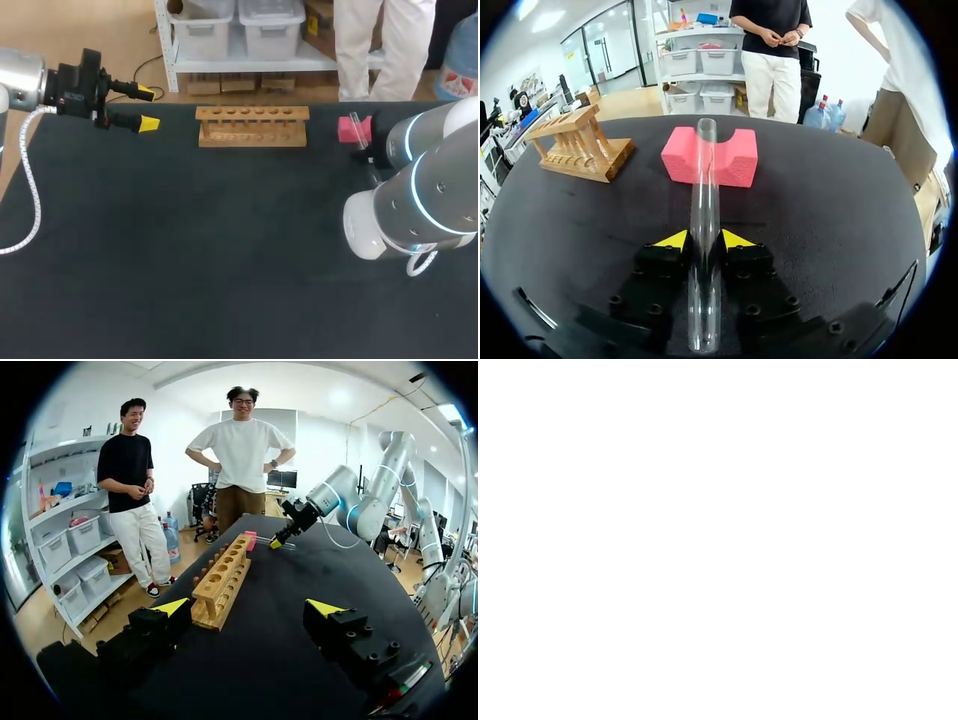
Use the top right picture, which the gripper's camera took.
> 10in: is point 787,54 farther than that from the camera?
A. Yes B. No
A. Yes
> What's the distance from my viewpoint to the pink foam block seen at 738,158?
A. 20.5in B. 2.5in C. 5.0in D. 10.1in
C. 5.0in
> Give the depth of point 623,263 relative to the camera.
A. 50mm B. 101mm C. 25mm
B. 101mm
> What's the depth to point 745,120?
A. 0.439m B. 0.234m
B. 0.234m
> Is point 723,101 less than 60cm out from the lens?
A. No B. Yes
A. No
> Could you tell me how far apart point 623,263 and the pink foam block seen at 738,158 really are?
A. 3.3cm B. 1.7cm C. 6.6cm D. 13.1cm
D. 13.1cm
